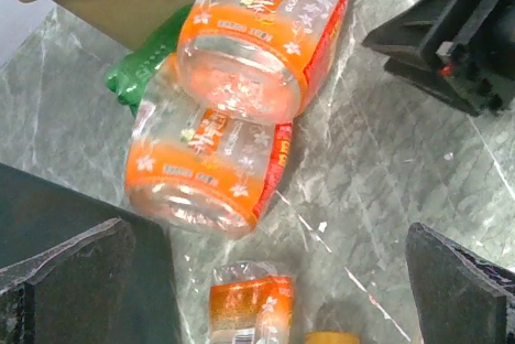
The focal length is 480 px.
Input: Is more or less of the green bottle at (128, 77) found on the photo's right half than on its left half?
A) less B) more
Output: A
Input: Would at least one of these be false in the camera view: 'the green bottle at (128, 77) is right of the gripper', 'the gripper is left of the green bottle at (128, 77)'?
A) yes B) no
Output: A
